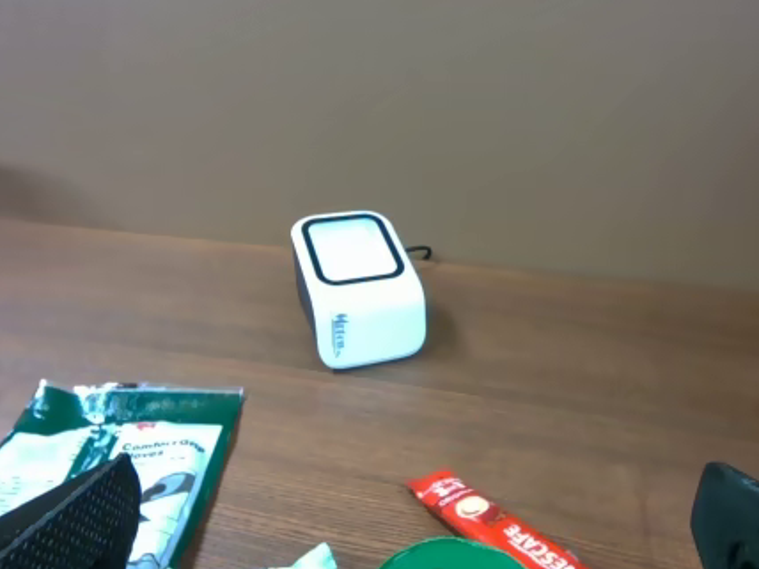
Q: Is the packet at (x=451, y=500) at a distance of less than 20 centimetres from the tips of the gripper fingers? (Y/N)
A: N.
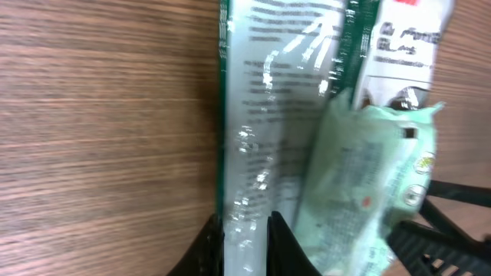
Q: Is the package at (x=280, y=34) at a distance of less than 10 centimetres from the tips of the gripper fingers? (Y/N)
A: Y.
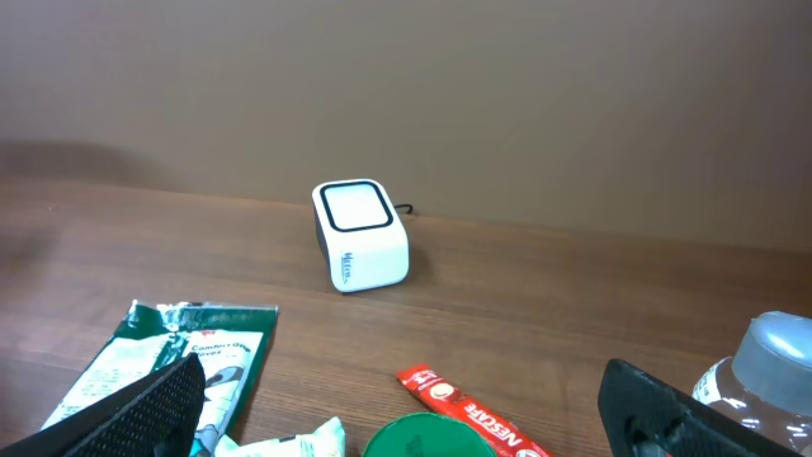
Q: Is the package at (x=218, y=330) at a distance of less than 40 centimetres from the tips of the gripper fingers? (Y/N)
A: Y.
